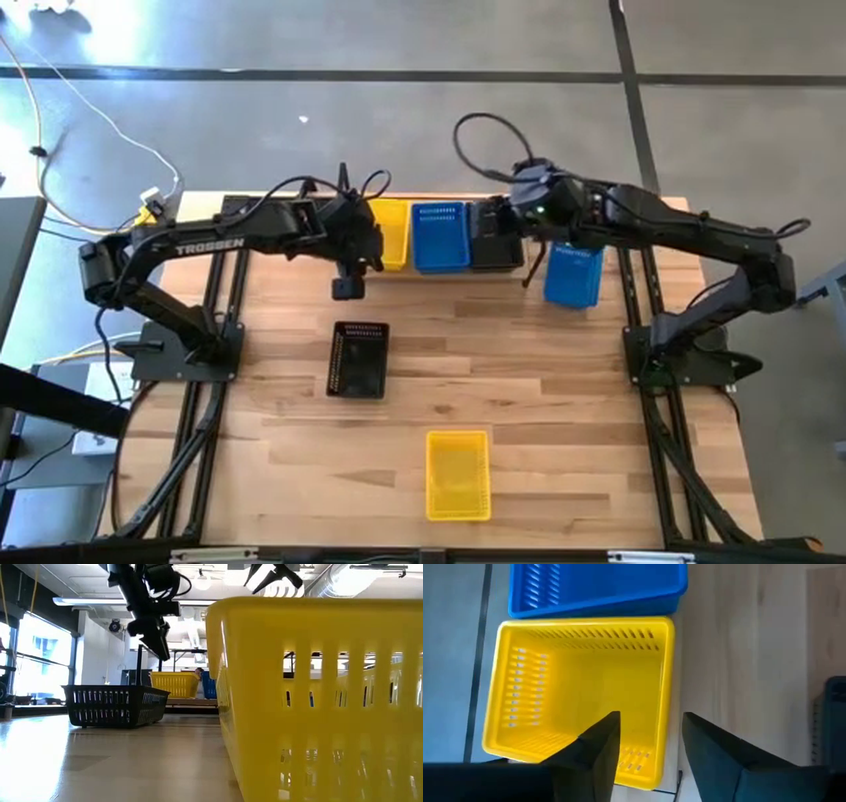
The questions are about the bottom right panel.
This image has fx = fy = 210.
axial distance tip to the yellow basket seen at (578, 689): 0.122 m
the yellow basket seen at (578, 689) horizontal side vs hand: Left
